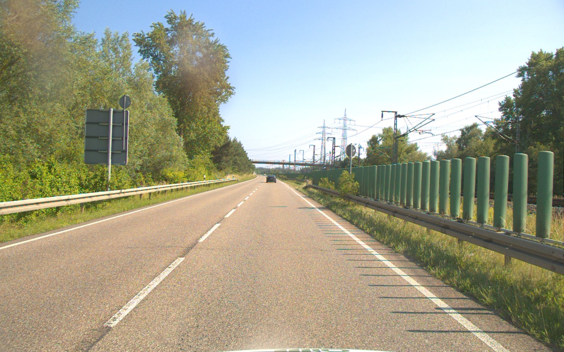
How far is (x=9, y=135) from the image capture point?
18563mm

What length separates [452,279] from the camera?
6.99 m

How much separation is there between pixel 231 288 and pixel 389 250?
4525mm

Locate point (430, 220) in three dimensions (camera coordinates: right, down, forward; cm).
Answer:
(331, 105, 1092)

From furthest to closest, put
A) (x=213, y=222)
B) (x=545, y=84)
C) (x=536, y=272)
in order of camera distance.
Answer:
(x=545, y=84)
(x=213, y=222)
(x=536, y=272)

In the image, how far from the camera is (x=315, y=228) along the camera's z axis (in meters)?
13.7

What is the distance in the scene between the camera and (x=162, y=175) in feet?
139

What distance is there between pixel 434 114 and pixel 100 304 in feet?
159

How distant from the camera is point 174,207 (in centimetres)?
2171

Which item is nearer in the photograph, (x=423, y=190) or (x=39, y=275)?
(x=39, y=275)

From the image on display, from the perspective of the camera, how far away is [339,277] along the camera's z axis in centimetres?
717

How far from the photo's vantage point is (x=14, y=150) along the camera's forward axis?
17244mm

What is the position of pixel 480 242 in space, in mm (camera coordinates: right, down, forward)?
(3332, 1143, 8145)

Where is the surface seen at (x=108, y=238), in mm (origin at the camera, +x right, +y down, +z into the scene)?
(-4153, 1455, 11071)

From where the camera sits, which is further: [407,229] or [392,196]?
[392,196]

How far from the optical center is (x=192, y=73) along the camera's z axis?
59.6 m

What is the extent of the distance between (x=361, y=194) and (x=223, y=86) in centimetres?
5415

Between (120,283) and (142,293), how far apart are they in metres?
0.74

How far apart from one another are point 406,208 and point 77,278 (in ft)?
27.8

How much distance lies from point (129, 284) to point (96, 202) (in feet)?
54.1

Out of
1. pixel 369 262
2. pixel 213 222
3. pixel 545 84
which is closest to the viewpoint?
pixel 369 262

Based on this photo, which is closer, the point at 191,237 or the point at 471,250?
the point at 471,250

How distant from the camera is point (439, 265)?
26.2 ft
